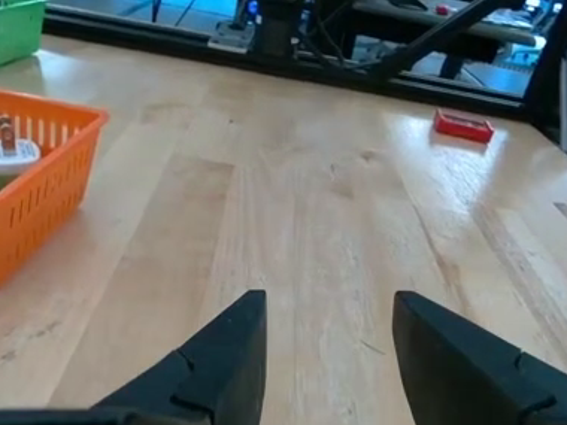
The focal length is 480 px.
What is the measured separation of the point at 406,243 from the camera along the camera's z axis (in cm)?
31.9

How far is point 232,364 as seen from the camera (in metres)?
0.07

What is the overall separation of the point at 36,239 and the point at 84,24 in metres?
0.45

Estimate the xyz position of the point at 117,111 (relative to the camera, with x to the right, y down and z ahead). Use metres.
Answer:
(-0.145, -0.088, 0.424)

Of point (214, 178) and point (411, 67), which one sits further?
point (411, 67)

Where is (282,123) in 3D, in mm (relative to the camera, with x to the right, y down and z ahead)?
(-1, -87, 472)

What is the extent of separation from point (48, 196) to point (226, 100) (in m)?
0.29

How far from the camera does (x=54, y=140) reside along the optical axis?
27.4 centimetres

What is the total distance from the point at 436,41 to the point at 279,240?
426mm

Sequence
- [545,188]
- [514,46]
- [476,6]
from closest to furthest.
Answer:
[545,188]
[476,6]
[514,46]

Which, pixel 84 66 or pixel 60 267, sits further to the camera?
pixel 84 66

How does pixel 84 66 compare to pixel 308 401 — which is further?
pixel 84 66

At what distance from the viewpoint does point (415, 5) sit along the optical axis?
0.97 m

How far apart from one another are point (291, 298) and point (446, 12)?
891mm

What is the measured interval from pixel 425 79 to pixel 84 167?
515mm

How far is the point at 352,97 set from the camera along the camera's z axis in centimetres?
59.2

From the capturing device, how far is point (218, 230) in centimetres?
29.3

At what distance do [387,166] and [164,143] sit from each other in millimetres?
190

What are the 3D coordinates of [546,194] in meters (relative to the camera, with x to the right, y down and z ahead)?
(0.240, -0.016, 0.439)

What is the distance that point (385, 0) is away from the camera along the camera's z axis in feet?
3.15

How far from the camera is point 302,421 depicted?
0.19 metres

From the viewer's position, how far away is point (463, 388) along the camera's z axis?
73mm

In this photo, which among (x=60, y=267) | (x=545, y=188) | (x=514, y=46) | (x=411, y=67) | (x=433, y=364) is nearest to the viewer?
(x=433, y=364)
